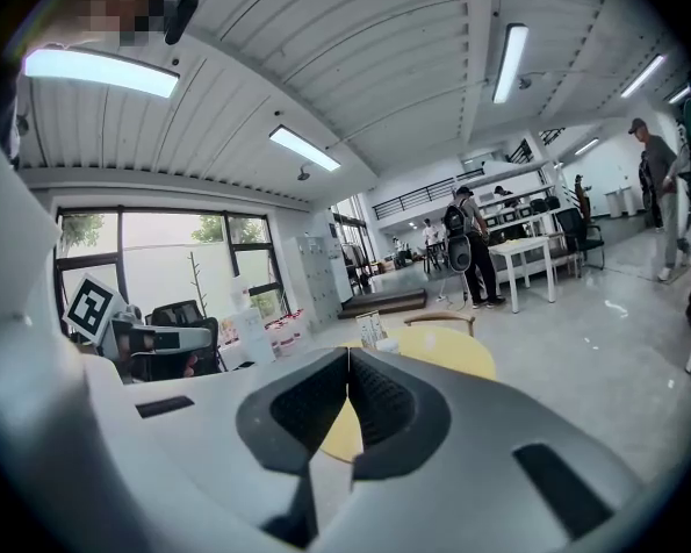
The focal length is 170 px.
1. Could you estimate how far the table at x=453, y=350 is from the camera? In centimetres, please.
49.5
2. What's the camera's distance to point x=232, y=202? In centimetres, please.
262.2
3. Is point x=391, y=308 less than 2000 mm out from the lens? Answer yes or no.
no
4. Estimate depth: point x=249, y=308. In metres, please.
2.301
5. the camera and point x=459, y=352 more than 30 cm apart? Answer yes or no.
yes
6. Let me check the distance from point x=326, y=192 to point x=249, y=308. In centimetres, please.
315.2
